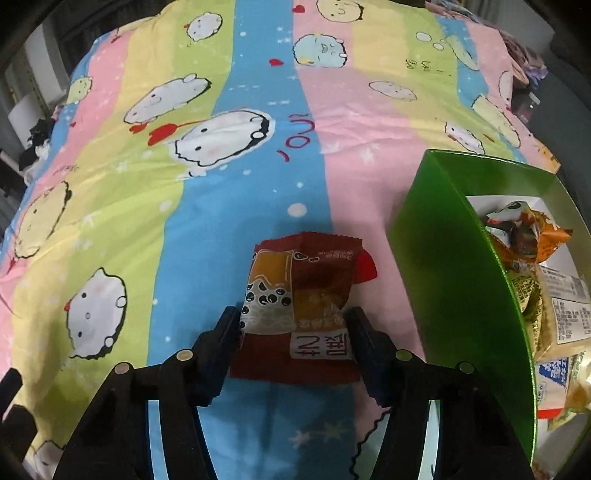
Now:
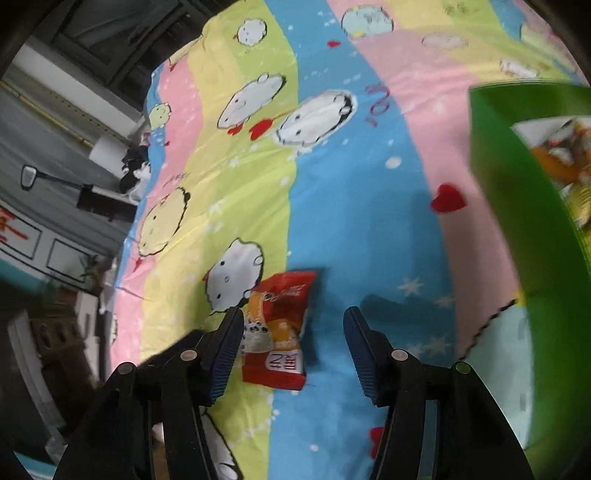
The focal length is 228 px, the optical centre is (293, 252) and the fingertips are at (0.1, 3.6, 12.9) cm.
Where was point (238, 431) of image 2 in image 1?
out of view
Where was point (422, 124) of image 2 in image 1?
[342, 170]
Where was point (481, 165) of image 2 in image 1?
[403, 229]
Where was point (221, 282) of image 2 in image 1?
[82, 318]
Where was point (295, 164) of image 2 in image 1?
[183, 187]
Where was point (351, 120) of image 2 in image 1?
[261, 148]
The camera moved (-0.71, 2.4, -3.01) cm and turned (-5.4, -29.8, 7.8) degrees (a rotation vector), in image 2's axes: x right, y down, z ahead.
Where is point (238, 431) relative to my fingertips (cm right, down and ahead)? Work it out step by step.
In image 1: out of view, so can't triangulate
Depth by eye ~ 13.5 cm
Right of the camera ~ -4.4 cm
Down from the camera ~ 14.1 cm
Offset = (right, down, depth) - fingertips = (-4.4, 14.1, 13.5) - (0.1, 3.6, 12.9) = (-4.5, 10.5, 0.6) cm
Would closing now pinch that exact spot? no
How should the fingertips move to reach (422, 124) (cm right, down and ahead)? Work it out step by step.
In image 1: (342, 170)
Lens distortion: too large to triangulate
Depth by eye ~ 15.4 cm
Right of the camera ~ 11.3 cm
Down from the camera ~ -11.3 cm
Offset = (right, down, depth) - fingertips = (11.3, -11.3, 15.4) - (0.1, 3.6, 12.9) = (11.2, -14.9, 2.5) cm
Would closing now pinch that exact spot? no
